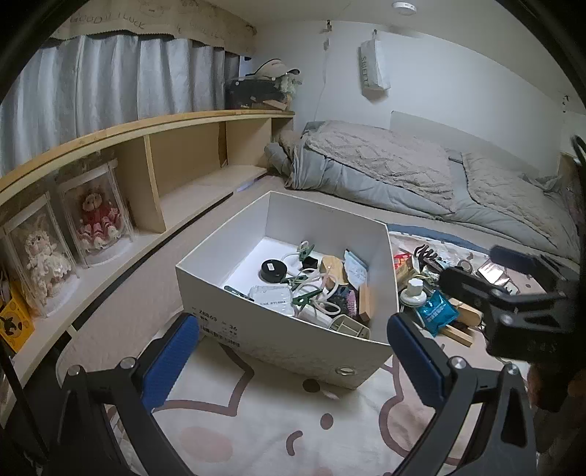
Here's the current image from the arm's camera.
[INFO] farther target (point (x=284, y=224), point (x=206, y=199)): Point (x=206, y=199).
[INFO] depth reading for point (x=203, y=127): 83.6 cm.
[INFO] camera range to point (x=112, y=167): 35.3 cm.
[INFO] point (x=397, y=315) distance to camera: 9.9 cm.
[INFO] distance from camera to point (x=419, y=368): 7.1 cm.
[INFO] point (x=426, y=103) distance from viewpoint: 87.9 cm.
